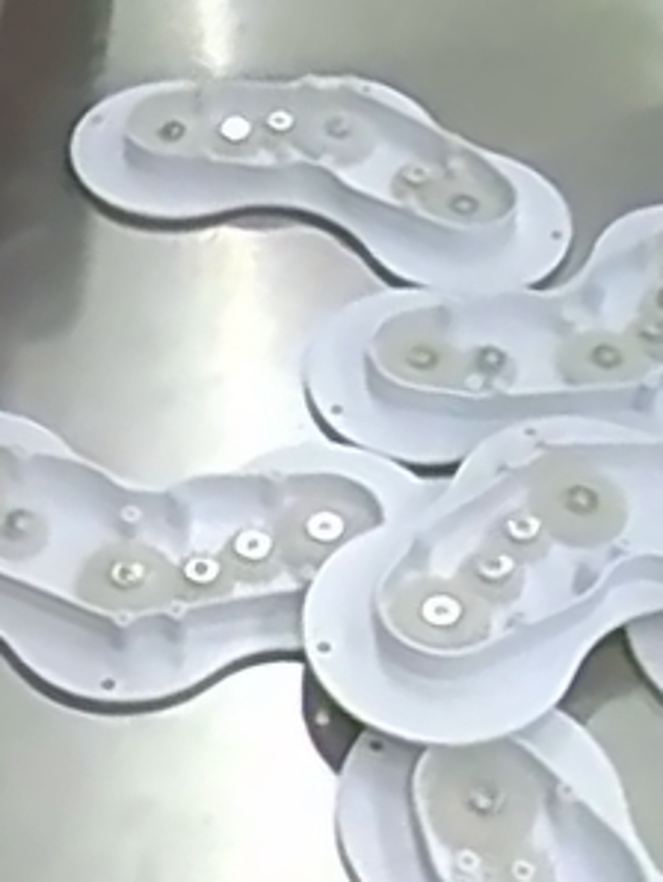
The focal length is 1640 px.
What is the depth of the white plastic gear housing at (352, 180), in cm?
49.9
